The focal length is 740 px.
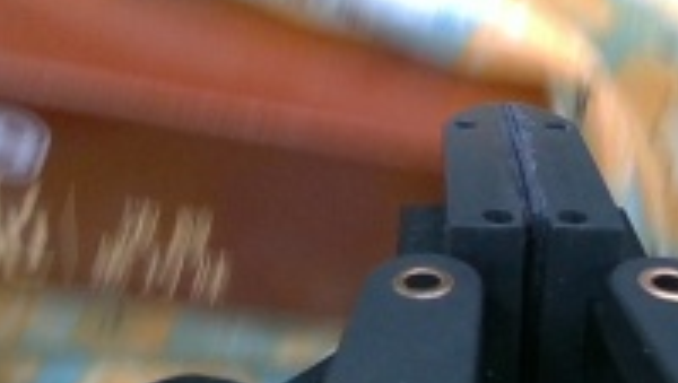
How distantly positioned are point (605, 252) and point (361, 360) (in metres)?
0.03

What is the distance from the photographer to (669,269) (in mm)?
70

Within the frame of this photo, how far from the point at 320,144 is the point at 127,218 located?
3.8cm

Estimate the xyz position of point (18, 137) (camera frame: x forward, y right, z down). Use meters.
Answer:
(0.128, -0.052, -0.009)

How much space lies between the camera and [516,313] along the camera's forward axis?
7.8 cm

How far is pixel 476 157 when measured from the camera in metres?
0.09

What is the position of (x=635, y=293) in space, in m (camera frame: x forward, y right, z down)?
(0.067, 0.028, 0.010)

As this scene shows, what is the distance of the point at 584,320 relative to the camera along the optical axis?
0.08 m

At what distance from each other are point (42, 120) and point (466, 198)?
7.7 cm

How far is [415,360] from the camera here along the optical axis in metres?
0.06

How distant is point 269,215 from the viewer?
0.417ft

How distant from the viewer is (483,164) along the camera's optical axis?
0.09m

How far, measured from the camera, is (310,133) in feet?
0.39

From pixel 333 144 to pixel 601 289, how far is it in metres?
0.05

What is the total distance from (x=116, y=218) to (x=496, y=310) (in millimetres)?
77

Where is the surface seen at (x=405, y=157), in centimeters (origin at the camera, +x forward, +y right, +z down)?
(11.8, 1.1, -0.5)

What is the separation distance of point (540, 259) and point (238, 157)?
60 millimetres

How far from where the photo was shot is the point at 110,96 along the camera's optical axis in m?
0.12
